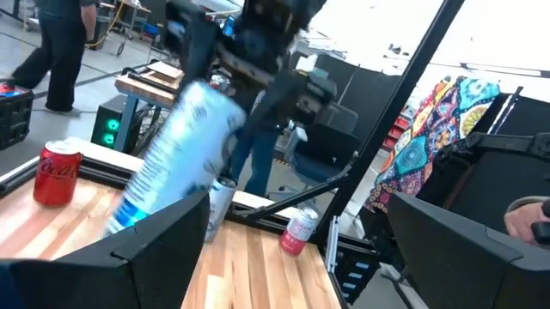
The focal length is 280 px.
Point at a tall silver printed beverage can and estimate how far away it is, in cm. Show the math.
Location: (192, 147)
Edges: (147, 152), (208, 189)
Apparent span = √((208 - 147)² + (189 - 152)²) = 71 px
Actual span ≈ 5.4 cm
Distance = focal length · actual span / apparent span = 280 · 5.4 / 71 = 21.3 cm
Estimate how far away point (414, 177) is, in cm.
244.8
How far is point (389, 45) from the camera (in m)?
4.583
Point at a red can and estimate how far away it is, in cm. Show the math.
Location: (60, 160)
Edges: (51, 206), (64, 142)
Apparent span = √((64 - 51)² + (206 - 142)²) = 65 px
Actual span ≈ 13.1 cm
Distance = focal length · actual span / apparent span = 280 · 13.1 / 65 = 56.4 cm
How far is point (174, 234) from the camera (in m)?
0.077
